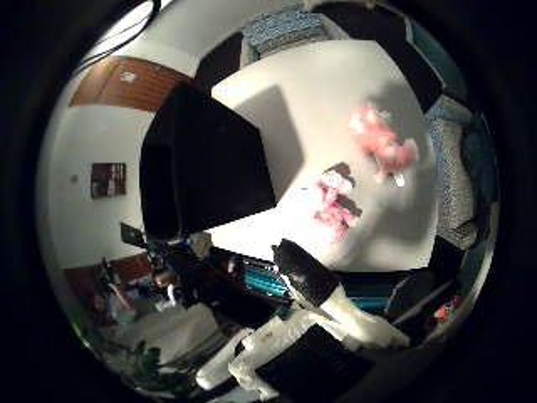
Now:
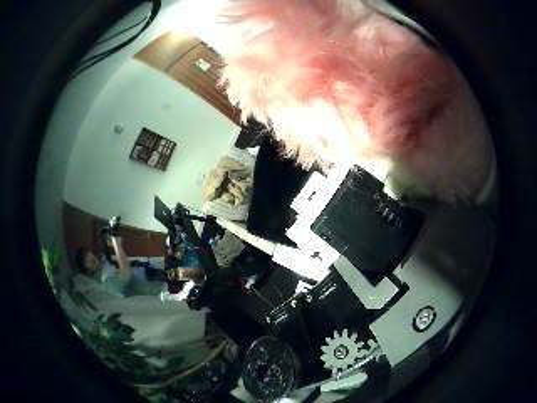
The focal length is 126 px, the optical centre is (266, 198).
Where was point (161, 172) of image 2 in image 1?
[123, 196]
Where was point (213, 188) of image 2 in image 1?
hidden
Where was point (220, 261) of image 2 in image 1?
[200, 255]
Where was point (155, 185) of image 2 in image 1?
[122, 211]
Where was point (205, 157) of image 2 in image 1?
hidden
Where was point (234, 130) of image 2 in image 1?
hidden
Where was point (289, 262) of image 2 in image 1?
[223, 243]
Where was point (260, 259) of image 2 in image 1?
hidden
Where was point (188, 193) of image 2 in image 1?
hidden
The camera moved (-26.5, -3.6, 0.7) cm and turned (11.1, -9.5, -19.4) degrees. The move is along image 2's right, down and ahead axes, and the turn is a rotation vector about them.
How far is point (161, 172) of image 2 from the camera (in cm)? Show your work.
Same point in image 1: (123, 196)
Lens distortion: too large to triangulate
Depth by eye ≈ 175.9 cm
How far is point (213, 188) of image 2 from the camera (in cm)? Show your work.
Same point in image 1: hidden, so can't triangulate
Depth by eye ≈ 92.5 cm
